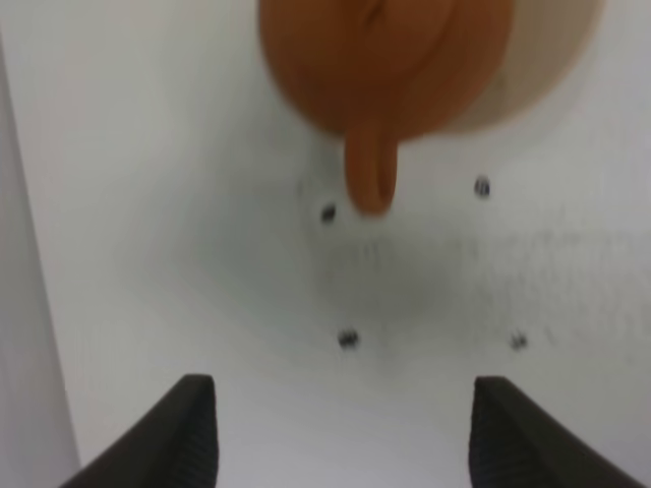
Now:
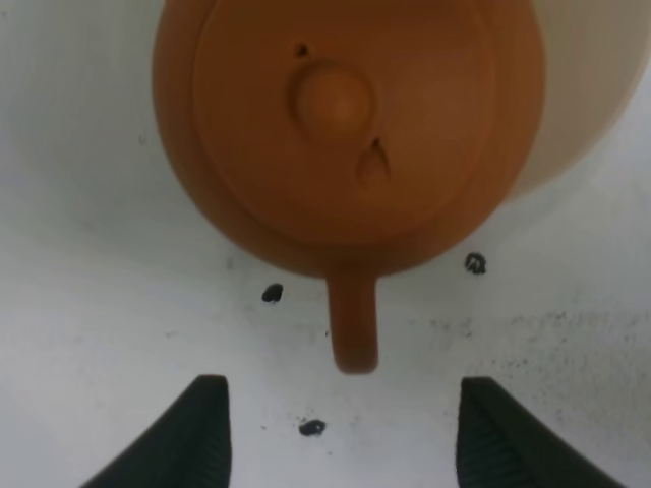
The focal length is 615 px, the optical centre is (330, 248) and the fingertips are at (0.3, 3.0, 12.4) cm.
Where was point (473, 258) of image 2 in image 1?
[481, 181]
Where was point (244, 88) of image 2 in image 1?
out of view
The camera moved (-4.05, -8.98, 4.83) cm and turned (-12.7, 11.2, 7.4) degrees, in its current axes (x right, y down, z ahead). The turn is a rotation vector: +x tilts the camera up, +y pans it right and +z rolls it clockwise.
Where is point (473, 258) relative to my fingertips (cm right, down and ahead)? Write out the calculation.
Match in image 1: (481, 181)
Lens distortion: small
Corrected for the turn = (481, 181) rotated by (12.7, -11.2, -7.4) degrees = (343, 29)
Disparity in y = 29 - 258 = -229 px
Pixels from centre = 29 - 248 = -219 px
Depth = (focal length × move down - pixels from centre × move ahead) / disparity = (615 × (-8.98) - (-219) × 4.83) / (-229) = (-5522.7 - (-1057.77)) / (-229) = -4464.93 / (-229) = 19.5 cm
Right of the camera = (x - centre x) × depth / focal length = (473 - 330) × 19.5 / 615 = 4.5 cm
Down from the camera = (y - centre y) × depth / focal length = (258 - 248) × 19.5 / 615 = 0.3 cm
From the fingertips = (right, down, depth) - fingertips = (4.5, 0.3, 19.5) - (0.3, 3.0, 12.4) = (4.2, -2.7, 7.1) cm
Would the fingertips close on that exact spot? no
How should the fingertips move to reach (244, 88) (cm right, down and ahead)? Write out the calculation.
Match in image 1: out of view, so can't triangulate
Depth ≈ 12.0 cm
Right of the camera = (x - centre x) × depth / focal length = (244 - 330) × 12.0 / 615 = -1.7 cm
Down from the camera = (y - centre y) × depth / focal length = (88 - 248) × 12.0 / 615 = -3.1 cm
From the fingertips = (right, down, depth) - fingertips = (-1.7, -3.1, 12.0) - (0.3, 3.0, 12.4) = (-2.0, -6.1, -0.4) cm
Would the fingertips close on that exact spot? no
